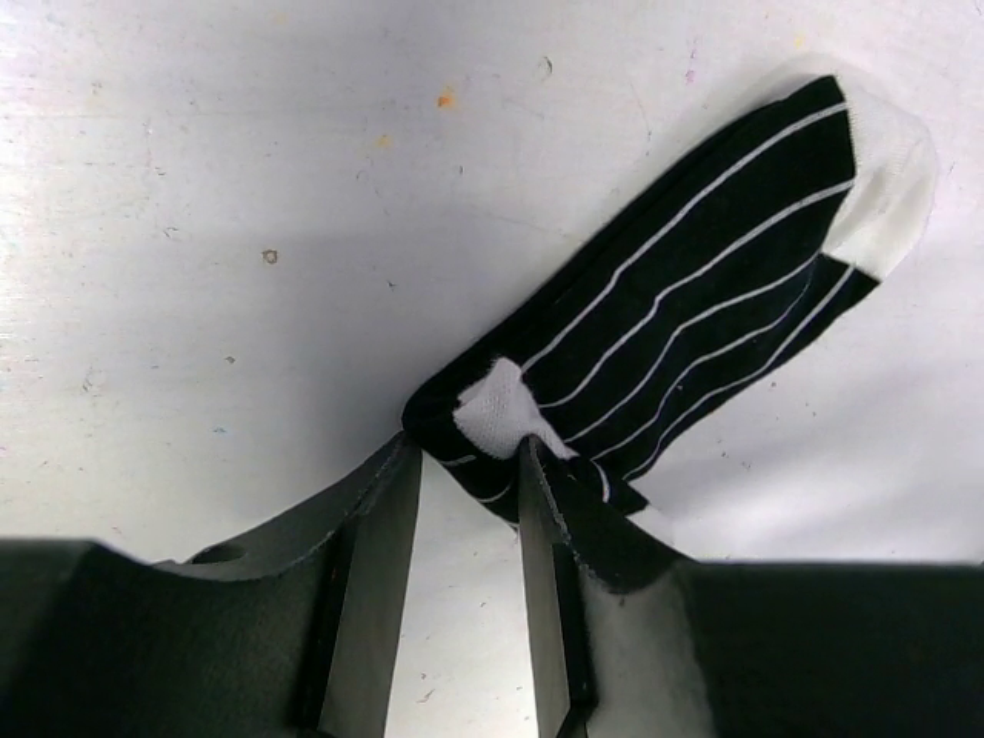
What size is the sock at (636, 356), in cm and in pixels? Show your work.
Real size ≈ 15.4 cm
Edges: (476, 496), (909, 118)
Size in the image = √((909 - 476)² + (496 - 118)²) = 575 px
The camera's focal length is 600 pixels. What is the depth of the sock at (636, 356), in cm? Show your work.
Depth = focal length × real size / size in the image = 600 × 15.4 / 575 = 16.1 cm
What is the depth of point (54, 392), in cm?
10.8
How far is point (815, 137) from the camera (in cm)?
14.2
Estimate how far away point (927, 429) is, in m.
0.304
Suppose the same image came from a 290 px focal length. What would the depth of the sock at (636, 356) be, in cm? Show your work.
Depth = focal length × real size / size in the image = 290 × 15.4 / 575 = 7.8 cm
